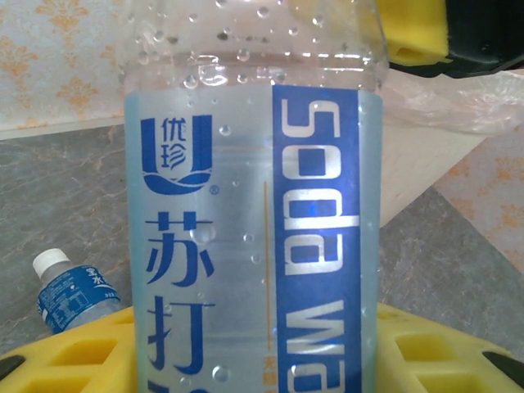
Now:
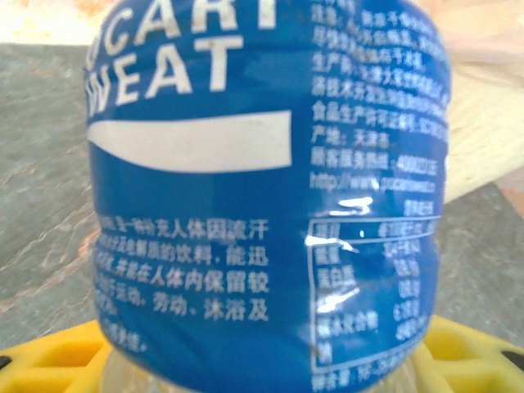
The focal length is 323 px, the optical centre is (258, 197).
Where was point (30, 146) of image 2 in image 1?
[39, 218]
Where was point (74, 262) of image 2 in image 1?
hidden
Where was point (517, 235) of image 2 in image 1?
[464, 237]
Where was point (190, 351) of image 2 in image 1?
moved
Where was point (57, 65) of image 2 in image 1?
[56, 150]
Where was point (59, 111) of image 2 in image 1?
[60, 187]
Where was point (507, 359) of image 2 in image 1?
on the gripper
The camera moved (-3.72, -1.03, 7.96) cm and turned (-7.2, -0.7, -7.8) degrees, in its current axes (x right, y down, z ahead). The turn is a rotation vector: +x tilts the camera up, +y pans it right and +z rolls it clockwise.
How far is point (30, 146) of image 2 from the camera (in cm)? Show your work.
In image 1: (39, 218)
Lens distortion: small
With the camera's turn undone = (39, 218) rotated by (7.2, 0.7, 7.8) degrees = (45, 148)
Shift in x = 45 − 30 = 15 px
Pixels from centre = 45 − 258 = -213 px
Depth = (focal length × move right − pixels from centre × move ahead) / shift = (323 × (-3.72) − (-213) × 7.96) / 15 = (-1201.56 − (-1695.48)) / 15 = 493.92 / 15 = 32.9 cm
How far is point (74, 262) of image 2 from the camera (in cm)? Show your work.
In image 1: hidden, so can't triangulate
Depth by eye ≈ 28.4 cm
